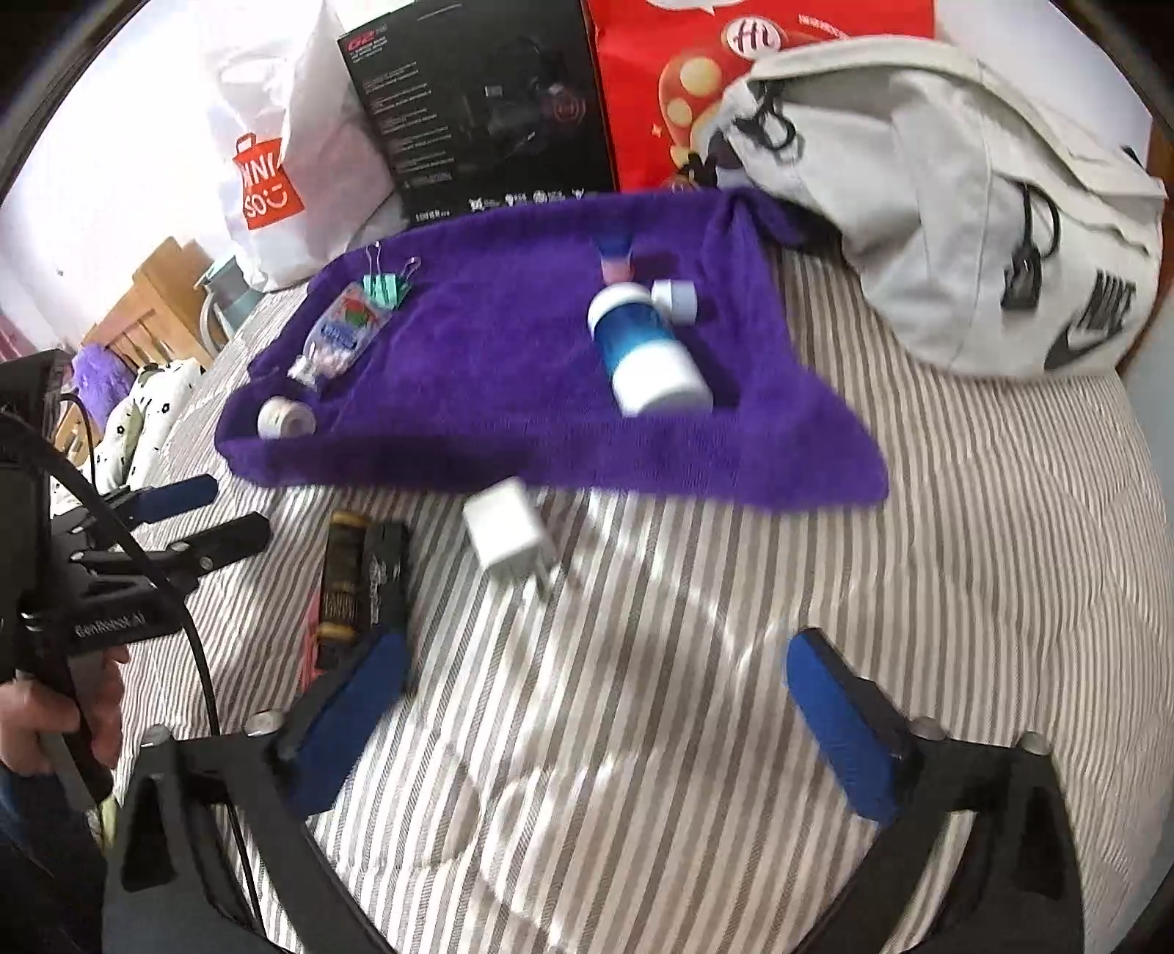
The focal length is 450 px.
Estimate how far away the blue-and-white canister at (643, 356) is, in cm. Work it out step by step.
Real size ≈ 3.2 cm
Endpoints: (609, 374), (677, 340)
Size in pixels = √((677 − 609)² + (374 − 340)²) = 76 px
Depth = focal length × real size / size in pixels = 450 × 3.2 / 76 = 18.9 cm
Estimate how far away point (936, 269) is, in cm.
14.6
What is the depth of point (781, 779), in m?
0.124
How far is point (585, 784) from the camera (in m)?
0.136
